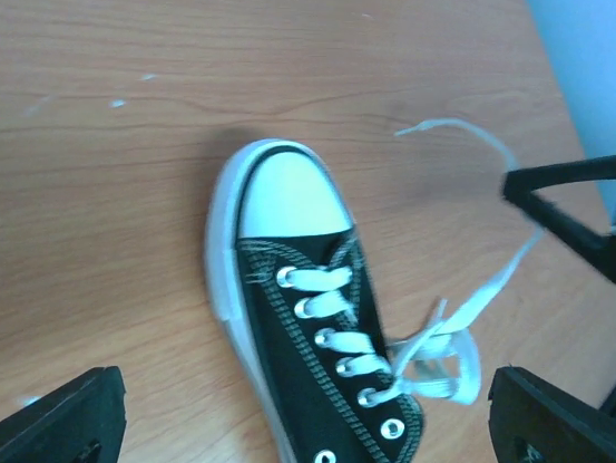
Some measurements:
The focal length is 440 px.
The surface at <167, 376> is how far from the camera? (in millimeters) Close to 192 mm.
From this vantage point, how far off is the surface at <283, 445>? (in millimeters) It's about 201 mm away.
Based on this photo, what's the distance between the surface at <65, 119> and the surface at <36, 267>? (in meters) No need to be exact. Best guess: 0.07 m.
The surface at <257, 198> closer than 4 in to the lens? Nope.
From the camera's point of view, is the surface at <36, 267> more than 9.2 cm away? Yep.
